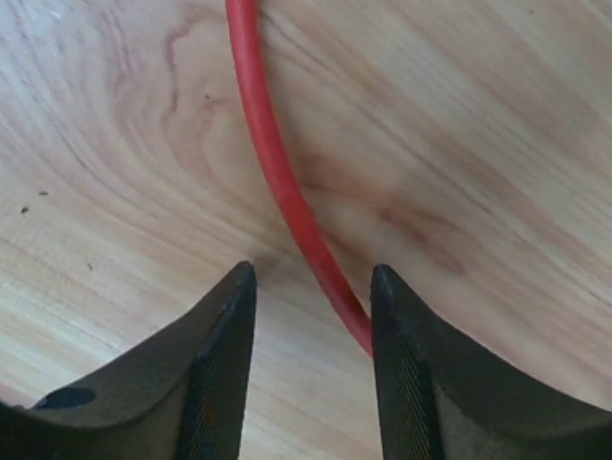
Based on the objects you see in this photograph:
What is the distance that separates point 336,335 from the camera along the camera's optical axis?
0.530ft

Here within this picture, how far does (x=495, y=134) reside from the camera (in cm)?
14.5

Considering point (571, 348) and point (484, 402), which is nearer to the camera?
point (484, 402)

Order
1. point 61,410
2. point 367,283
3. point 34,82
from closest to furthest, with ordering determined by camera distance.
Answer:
1. point 61,410
2. point 34,82
3. point 367,283

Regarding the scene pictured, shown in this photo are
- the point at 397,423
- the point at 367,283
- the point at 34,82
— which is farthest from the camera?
the point at 367,283

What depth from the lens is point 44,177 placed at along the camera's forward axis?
140mm

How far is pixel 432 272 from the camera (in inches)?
6.19

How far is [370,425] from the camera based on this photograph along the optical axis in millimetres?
174

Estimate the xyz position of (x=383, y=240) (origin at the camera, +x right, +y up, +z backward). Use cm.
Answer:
(1.9, -0.2, -15.3)

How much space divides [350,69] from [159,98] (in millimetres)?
42

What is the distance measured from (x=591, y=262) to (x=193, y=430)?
0.398ft

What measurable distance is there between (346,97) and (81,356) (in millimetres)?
91

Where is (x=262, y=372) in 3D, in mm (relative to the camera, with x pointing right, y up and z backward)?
(-11, -37, -164)

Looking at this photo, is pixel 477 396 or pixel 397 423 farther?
pixel 397 423

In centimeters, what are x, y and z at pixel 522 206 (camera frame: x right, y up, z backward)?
(5.3, 0.6, -15.2)

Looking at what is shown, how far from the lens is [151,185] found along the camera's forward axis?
142mm

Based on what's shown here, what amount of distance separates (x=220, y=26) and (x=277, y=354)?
82 mm

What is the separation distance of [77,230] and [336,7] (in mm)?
77

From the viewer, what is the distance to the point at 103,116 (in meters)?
0.136

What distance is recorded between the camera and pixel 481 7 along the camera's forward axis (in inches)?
5.24

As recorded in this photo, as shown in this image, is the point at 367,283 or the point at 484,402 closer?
the point at 484,402

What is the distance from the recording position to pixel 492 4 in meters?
0.133

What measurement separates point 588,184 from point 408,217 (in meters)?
0.045
